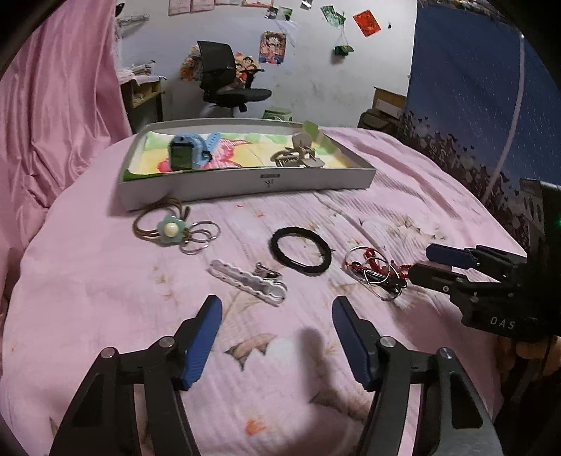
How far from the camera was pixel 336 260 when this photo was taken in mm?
186

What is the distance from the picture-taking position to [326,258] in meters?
0.184

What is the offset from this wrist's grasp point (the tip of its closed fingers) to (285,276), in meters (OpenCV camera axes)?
(0.006, -0.011, 0.029)

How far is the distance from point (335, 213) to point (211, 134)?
0.722 feet

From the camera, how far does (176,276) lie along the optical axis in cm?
13.6

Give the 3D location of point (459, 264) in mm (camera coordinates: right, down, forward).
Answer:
(182, 20, 159)

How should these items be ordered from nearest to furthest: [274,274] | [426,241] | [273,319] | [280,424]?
1. [280,424]
2. [273,319]
3. [274,274]
4. [426,241]

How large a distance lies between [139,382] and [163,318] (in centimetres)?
5.5

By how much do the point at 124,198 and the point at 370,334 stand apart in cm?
22.9

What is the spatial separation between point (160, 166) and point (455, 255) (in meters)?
0.374

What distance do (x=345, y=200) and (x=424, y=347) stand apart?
0.642 feet

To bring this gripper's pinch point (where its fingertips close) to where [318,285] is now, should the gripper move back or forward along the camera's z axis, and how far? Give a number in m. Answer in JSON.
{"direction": "forward", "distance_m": 0.031}

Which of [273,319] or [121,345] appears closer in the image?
[121,345]

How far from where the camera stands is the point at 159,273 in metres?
0.135

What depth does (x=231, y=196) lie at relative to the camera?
0.755 ft

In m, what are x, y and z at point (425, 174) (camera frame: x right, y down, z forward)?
(0.361, -0.171, 0.414)

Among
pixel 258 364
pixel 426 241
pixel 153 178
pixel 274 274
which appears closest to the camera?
pixel 258 364

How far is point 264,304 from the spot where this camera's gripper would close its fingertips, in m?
0.011

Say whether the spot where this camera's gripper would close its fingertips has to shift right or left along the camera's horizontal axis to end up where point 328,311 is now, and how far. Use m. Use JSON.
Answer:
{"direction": "right", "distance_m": 0.036}

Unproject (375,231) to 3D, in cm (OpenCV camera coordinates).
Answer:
(10.6, -1.4, 21.5)

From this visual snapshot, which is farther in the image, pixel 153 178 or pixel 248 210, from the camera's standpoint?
pixel 248 210

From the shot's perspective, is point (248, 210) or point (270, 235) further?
point (248, 210)

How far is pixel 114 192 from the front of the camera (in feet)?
0.674

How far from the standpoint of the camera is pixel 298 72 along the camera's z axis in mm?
1657

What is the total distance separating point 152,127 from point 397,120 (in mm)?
1570

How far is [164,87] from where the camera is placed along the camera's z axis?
1346 mm

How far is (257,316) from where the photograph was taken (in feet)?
0.416
